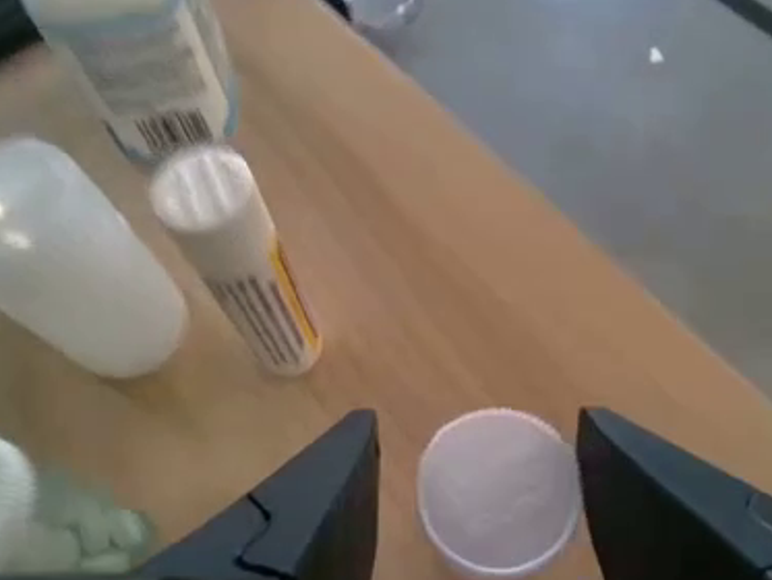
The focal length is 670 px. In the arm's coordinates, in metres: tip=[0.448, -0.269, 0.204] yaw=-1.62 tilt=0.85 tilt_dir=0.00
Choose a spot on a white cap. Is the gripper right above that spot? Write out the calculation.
White cap: pixel (497, 489)
Where the gripper would land: (489, 433)
Error right in the image: about 0.000 m
Error up in the image: about -0.009 m
Image right, in the arm's axes = (cos(yaw), sin(yaw)) = (cos(-1.62), sin(-1.62)) = (-0.049, -0.999)
Image up, in the arm's axes = (-sin(yaw), cos(yaw)) = (0.999, -0.049)
Move = error right * image right + error up * image up = 0.000 * (-0.049, -0.999) + (-0.009) * (0.999, -0.049) = (-0.009, 0.000) m
Target = tip + move = (0.448, -0.269) + (-0.009, 0.000) = (0.439, -0.269) m
Distance to move = sqrt((-0.009)^2 + 0.000^2) = 0.009 m
Lined up (within 0.02 m)? 0.009 < 0.02, so yes
